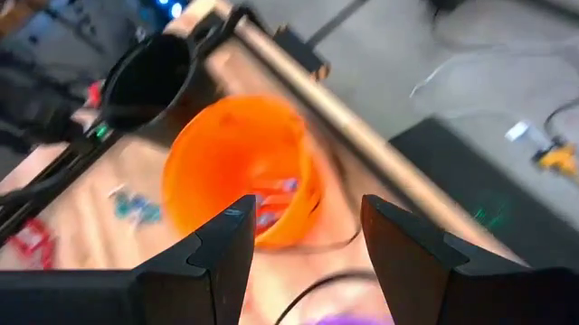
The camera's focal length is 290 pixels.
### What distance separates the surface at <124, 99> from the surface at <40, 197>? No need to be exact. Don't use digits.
three hundred twenty-seven millimetres

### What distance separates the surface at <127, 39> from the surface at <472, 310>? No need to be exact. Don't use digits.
two thousand four hundred eighty millimetres

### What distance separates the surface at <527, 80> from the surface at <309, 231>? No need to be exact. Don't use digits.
one thousand two hundred forty-six millimetres

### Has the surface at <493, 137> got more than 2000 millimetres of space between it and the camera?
no

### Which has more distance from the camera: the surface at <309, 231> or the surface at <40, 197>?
the surface at <40, 197>

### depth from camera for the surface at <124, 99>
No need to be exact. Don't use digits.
four hundred seventy-nine millimetres

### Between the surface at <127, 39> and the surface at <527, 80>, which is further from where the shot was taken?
the surface at <127, 39>

